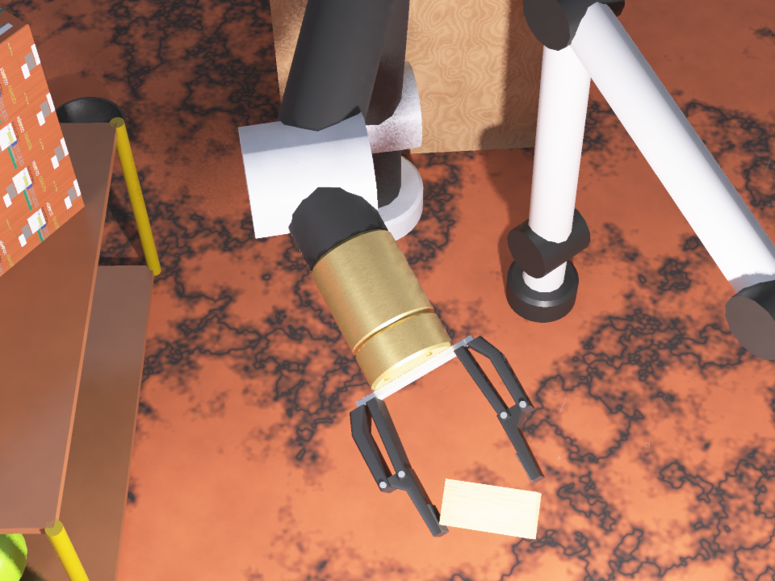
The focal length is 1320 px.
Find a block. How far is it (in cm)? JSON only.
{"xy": [490, 508], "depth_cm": 89.0}
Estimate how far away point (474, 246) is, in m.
1.359
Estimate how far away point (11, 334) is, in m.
1.035
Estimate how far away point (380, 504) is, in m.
1.188
